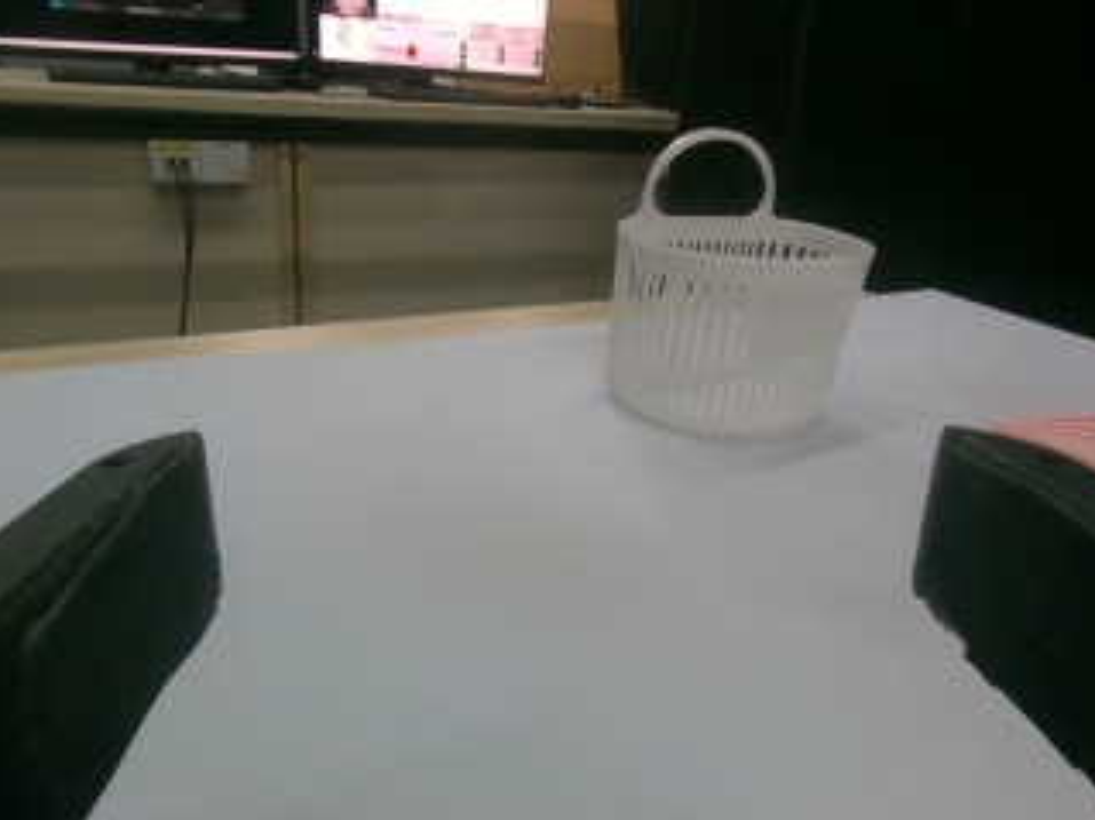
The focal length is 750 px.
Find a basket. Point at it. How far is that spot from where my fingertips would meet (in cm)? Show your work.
Where the fingertips would meet: pixel (554, 461), depth ≈ 11.4 cm
Basket: pixel (739, 327), depth ≈ 35.5 cm
Ahead = object depth - fingertip depth = 35.5 - 11.4 = 24.1 cm
Right of the fingertips ≈ 10.8 cm
Down from the fingertips ≈ -4.8 cm
Straight-line distance = √(ahead² + right² + down²) = √(24.1² + 10.8² + (-4.8)²) = 26.8 cm
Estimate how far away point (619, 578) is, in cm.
27.5
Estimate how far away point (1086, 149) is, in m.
0.869
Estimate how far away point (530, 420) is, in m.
0.389
